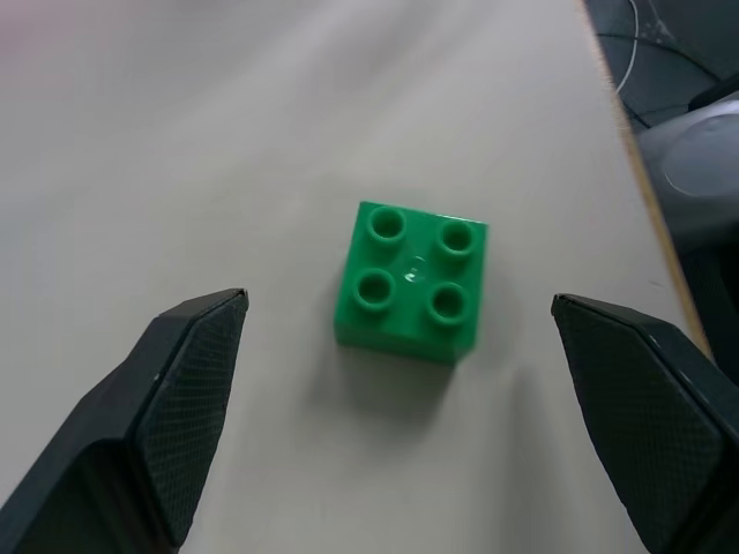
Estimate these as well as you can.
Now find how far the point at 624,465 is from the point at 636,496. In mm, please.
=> 5mm
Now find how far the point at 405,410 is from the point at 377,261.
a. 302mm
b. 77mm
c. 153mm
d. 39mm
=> d
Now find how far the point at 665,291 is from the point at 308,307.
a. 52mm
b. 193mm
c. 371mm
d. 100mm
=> d
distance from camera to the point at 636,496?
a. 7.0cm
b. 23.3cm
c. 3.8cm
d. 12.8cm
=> a
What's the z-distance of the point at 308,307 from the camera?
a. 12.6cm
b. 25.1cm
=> a
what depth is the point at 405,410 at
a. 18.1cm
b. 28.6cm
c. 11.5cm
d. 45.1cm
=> c
